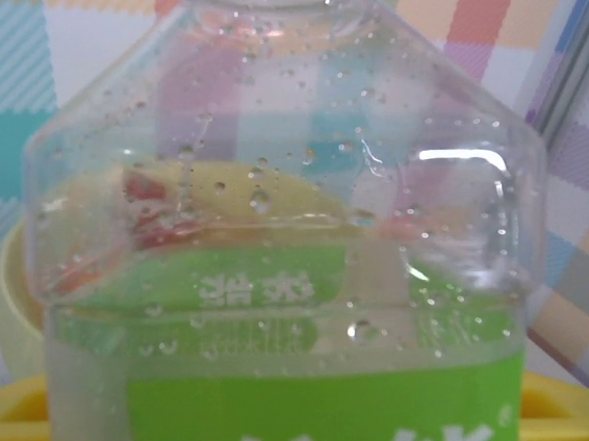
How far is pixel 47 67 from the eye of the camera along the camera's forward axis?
0.339 meters

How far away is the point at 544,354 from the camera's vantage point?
2.213ft

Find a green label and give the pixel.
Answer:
(285, 271)

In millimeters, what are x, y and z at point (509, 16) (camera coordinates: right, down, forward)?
(279, -265, 529)

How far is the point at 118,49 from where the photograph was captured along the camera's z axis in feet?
1.166

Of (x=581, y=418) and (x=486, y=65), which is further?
(x=486, y=65)

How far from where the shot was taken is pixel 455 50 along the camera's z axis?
52.1 cm

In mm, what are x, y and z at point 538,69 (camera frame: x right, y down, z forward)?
(360, -224, 606)

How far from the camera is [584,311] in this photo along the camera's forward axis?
2.177 ft

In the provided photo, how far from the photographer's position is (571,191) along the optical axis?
66.0 cm

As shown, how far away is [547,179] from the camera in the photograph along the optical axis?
27.15 inches

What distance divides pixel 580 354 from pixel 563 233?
19.6 cm

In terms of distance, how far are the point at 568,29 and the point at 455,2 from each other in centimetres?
22.8

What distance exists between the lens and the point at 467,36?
517 millimetres

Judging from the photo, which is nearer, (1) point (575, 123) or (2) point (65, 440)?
(2) point (65, 440)

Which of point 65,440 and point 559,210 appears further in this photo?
point 559,210

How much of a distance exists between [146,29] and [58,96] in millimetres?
99

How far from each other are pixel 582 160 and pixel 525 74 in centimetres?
16.8
